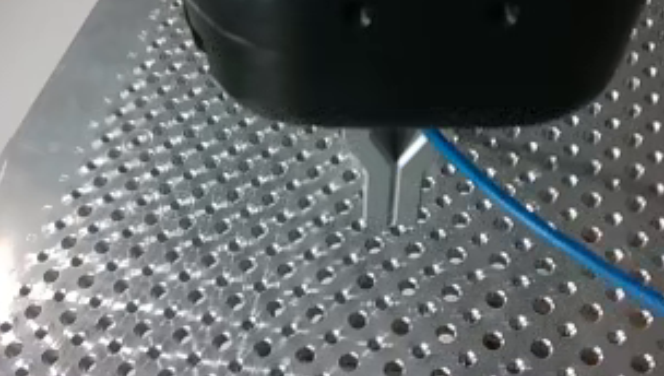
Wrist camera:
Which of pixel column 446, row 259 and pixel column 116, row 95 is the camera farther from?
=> pixel column 116, row 95
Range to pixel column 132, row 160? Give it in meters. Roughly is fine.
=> approx. 0.38 m
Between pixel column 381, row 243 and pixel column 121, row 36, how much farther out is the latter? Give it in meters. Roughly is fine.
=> approx. 0.12 m
